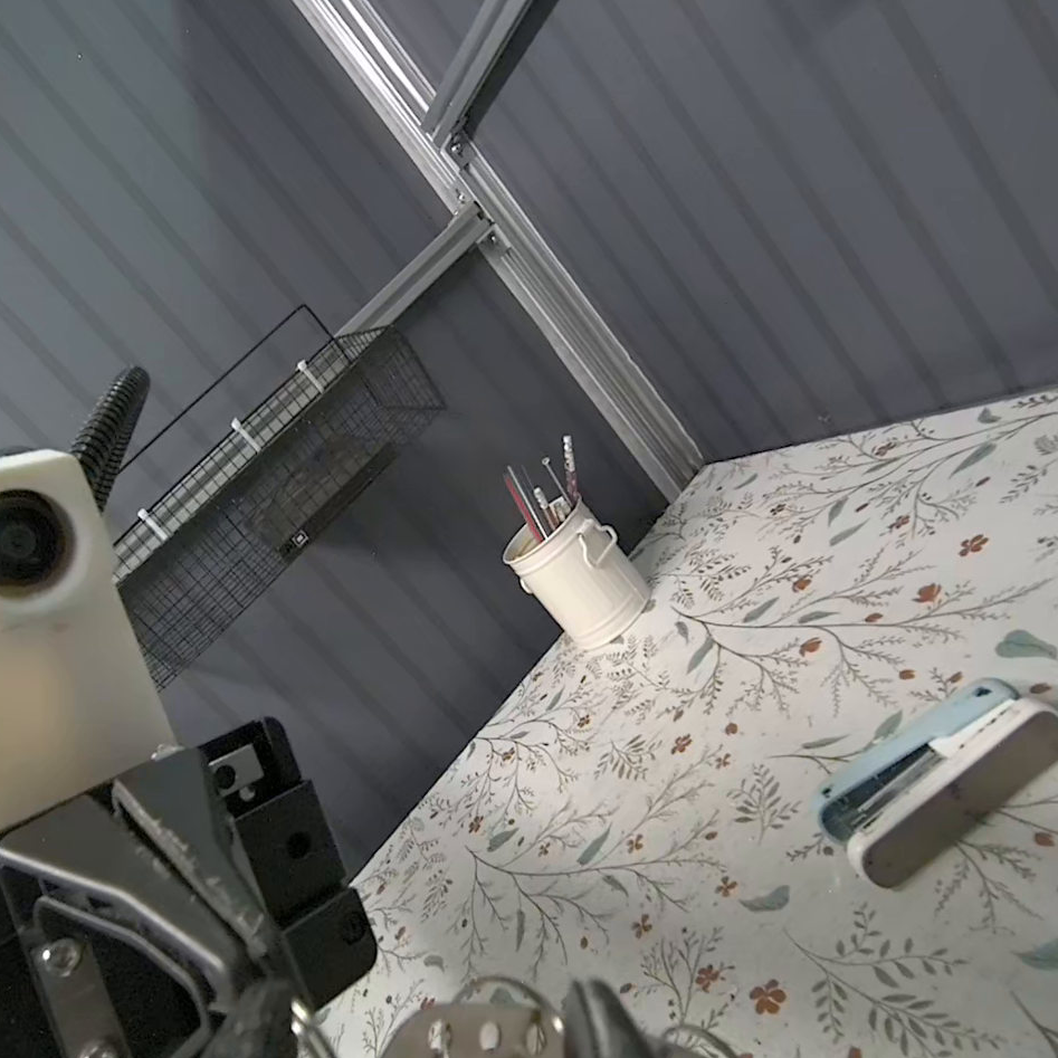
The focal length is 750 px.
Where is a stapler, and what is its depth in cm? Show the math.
Pixel: (933, 778)
Opposite edges: (845, 847), (1031, 699)
Size in the image = sqrt((1031 - 845)^2 + (847 - 699)^2) = 238 px
True size: about 9.9 cm
Distance = focal length * true size / size in the image = 750 * 9.9 / 238 = 31.2 cm
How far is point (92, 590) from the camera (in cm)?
17.5
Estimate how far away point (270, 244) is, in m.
0.789
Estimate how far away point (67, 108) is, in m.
0.730
